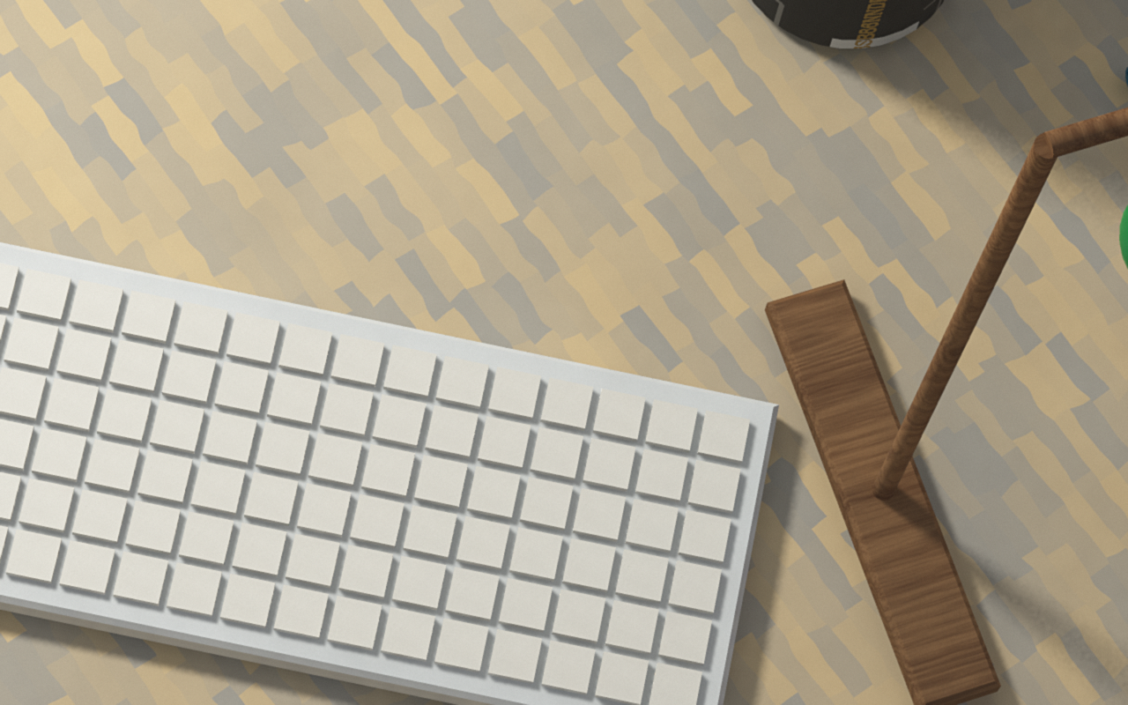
Question: Depth reading at the keyboard seen at (366, 494) (m)?
Answer: Approximately 1.48 m.

Question: is the point at (437, 413) further away than 0.9 m from cam
Answer: Yes.

Question: Camera-to-point at (960, 652) range (m)?
Answer: Approximately 1.48 m.

Question: Camera-to-point at (144, 146) range (m)?
Answer: Approximately 1.54 m.

Question: Quick one: depth of the point at (844, 1) (m)?
Answer: Approximately 1.53 m.

Question: What distance separates the point at (743, 191) from the camera (m)?
Answer: Approximately 1.55 m.

Question: Is the point at (373, 478) nearer than 3 m to the camera or not?
Answer: Yes.

Question: Looking at this photo, what's the depth of the point at (263, 306) (m)?
Answer: Approximately 1.51 m.

